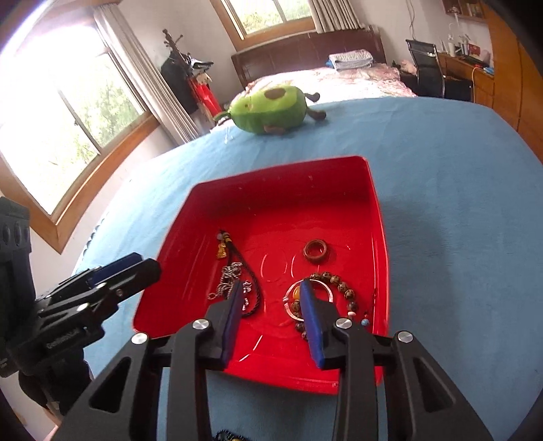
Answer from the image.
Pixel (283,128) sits 0.425 meters from the camera.
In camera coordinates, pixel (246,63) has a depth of 1.931 meters.
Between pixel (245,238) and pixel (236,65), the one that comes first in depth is pixel (245,238).
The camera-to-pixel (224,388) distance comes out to 0.175 meters.
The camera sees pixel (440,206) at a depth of 0.203 meters.
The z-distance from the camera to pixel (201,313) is 0.242 meters.
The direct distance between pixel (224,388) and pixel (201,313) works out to 0.101 meters.
